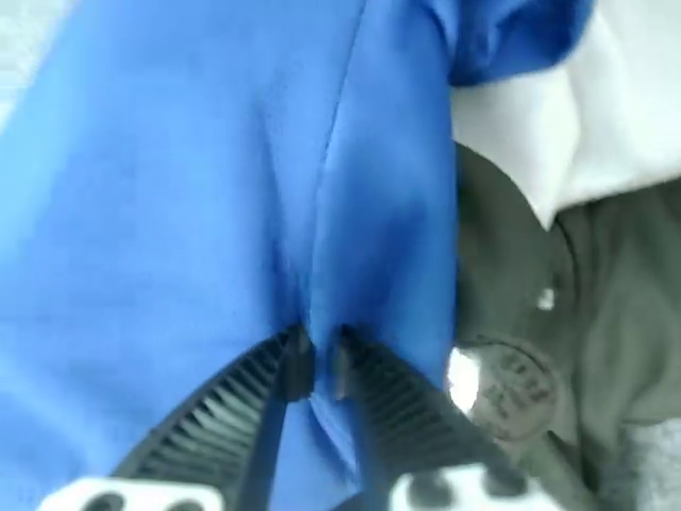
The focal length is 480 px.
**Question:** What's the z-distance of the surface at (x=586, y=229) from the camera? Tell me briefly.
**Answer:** About 137 millimeters.

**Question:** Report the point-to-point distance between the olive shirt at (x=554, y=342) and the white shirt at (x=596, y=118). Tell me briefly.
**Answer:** approx 60 millimeters

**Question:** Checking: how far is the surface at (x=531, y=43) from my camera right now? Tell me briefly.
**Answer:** About 114 millimeters.

